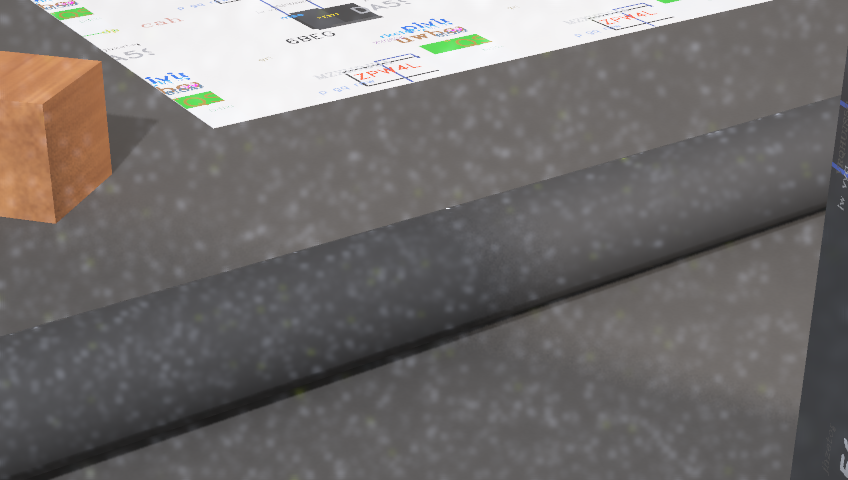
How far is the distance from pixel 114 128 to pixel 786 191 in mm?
180

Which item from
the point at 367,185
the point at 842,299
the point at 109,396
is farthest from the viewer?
the point at 367,185

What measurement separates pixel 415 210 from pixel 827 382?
17.2 cm

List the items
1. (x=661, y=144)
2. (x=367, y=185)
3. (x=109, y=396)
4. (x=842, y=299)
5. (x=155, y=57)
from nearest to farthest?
(x=842, y=299) → (x=109, y=396) → (x=367, y=185) → (x=661, y=144) → (x=155, y=57)

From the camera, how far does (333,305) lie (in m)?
0.283

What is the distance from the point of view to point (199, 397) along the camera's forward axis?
27.1cm

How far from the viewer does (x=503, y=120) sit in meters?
0.420

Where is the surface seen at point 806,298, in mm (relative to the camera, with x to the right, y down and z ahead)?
(82, 13, 329)

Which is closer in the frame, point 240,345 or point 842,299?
point 842,299

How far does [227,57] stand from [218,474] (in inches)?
8.59

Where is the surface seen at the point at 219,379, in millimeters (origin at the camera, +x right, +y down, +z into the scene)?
(-36, 25, 272)

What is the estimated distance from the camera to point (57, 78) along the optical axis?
36.2 cm

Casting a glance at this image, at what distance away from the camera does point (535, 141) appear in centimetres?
40.6

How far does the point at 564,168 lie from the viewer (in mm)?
390

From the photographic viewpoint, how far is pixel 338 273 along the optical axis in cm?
28.7

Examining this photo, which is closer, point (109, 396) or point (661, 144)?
point (109, 396)

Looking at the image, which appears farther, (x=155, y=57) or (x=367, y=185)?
(x=155, y=57)

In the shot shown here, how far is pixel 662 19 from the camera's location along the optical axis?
1.635ft

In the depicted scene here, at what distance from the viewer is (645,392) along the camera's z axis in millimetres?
294

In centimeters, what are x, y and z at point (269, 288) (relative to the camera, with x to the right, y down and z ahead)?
(-2.8, 0.9, 28.0)

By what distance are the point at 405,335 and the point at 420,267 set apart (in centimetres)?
1.3

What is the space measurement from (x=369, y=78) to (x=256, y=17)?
0.068 m

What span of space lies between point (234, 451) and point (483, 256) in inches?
2.47
